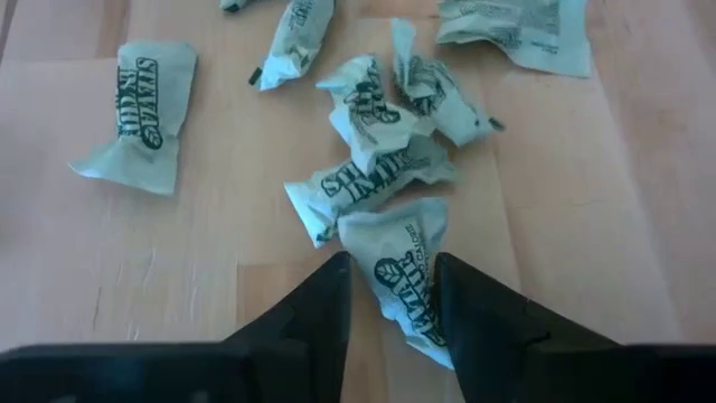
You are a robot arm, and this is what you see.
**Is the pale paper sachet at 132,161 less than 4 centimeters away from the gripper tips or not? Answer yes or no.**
no

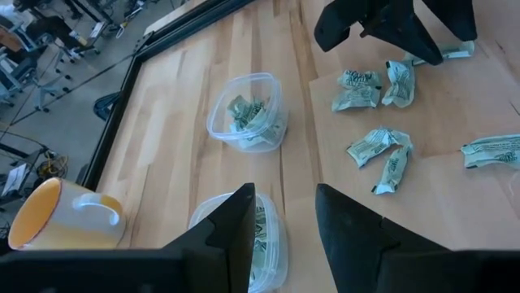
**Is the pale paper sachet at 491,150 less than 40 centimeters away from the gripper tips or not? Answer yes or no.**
yes

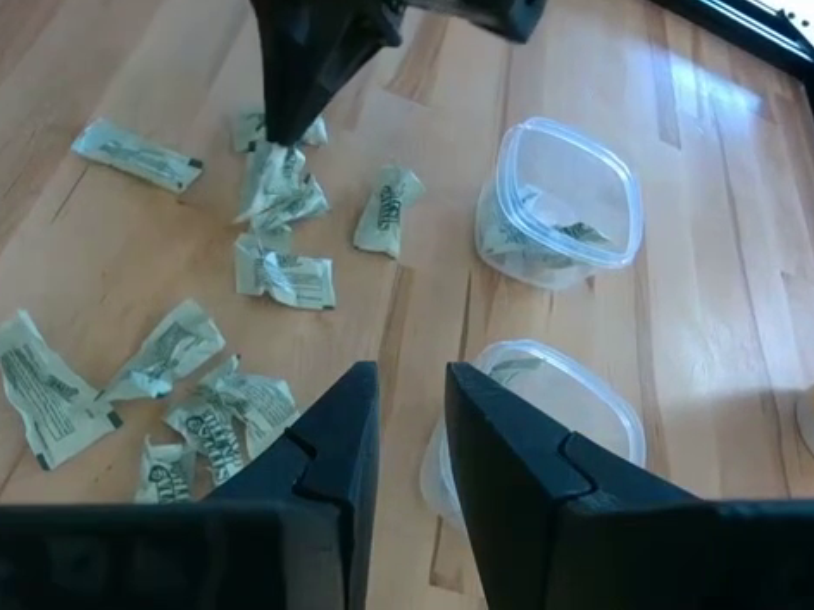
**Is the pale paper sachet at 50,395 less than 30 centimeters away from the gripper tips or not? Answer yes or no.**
yes

